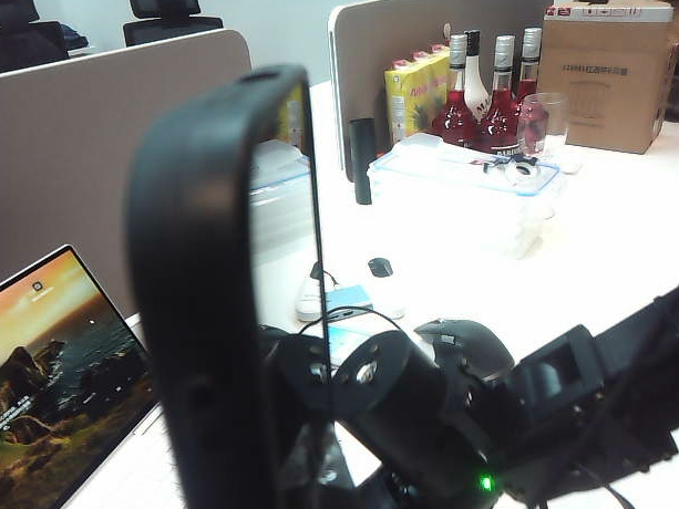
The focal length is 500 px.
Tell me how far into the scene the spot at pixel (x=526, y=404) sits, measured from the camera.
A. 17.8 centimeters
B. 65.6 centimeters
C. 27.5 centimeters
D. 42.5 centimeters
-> C
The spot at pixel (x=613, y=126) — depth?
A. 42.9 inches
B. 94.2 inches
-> A
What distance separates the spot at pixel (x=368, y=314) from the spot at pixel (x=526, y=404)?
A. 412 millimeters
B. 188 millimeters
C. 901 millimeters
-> A
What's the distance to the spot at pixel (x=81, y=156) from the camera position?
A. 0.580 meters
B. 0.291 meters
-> A
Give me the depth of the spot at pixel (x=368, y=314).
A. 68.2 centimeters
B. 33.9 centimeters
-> A
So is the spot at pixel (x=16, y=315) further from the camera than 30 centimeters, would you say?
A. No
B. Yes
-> B
